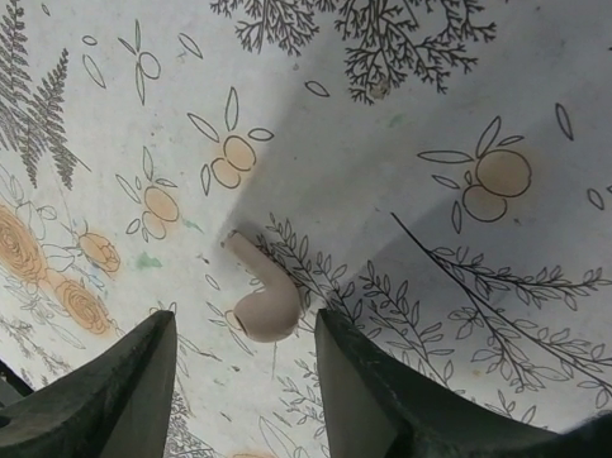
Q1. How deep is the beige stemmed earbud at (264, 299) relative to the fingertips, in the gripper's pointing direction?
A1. Roughly 0.006 m ahead of the tips.

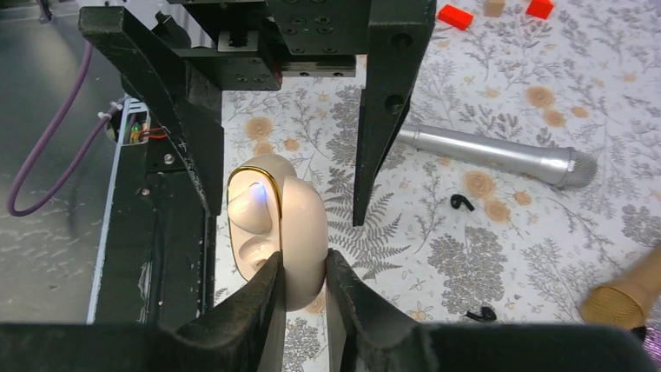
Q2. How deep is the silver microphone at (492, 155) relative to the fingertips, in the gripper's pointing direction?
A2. Roughly 0.270 m ahead of the tips.

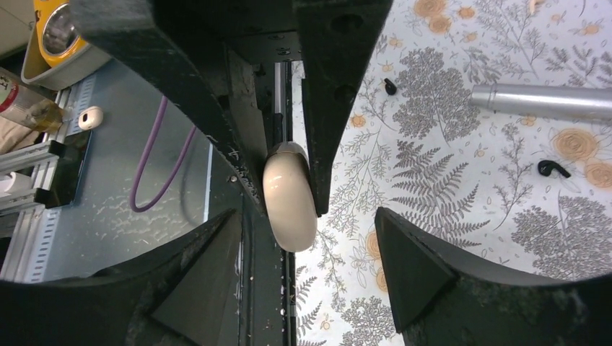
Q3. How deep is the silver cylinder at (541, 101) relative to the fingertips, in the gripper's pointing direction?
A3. Roughly 0.202 m ahead of the tips.

